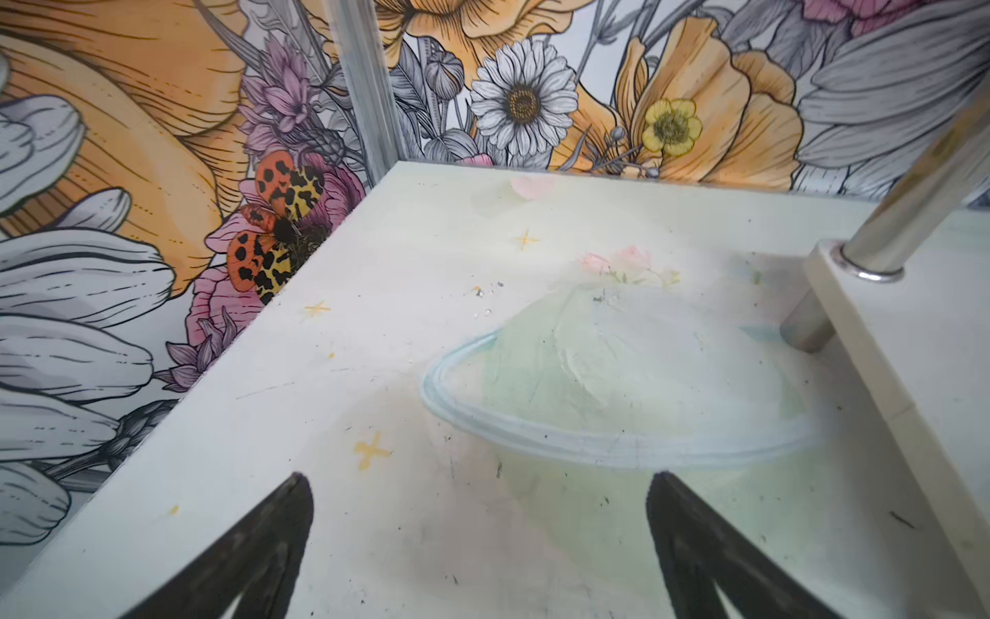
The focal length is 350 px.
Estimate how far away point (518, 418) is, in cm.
22.0
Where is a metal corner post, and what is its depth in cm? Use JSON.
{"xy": [356, 22], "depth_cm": 39.3}
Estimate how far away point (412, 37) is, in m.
0.406
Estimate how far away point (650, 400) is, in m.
0.221
